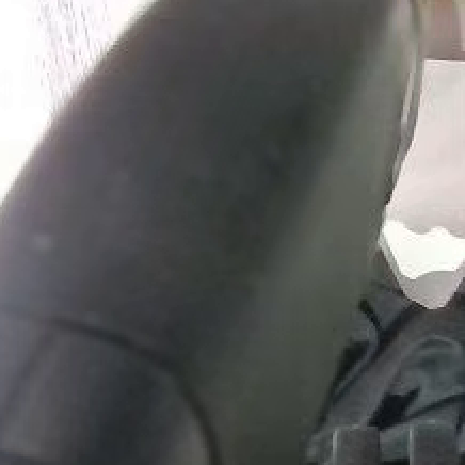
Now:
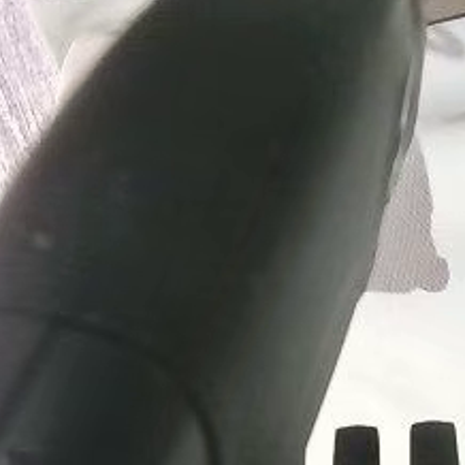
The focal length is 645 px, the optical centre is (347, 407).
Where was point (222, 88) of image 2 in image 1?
on the gripper
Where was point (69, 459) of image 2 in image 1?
on the gripper
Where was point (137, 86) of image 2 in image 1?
on the gripper
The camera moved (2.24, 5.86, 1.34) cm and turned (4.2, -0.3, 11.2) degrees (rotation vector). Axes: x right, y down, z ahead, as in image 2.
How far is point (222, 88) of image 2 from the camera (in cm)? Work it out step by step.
In image 1: it moves with the camera, so can't triangulate
Depth by eye ~ 6.5 cm
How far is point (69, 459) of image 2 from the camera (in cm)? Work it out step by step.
In image 1: it moves with the camera, so can't triangulate
Depth by eye ~ 4.7 cm
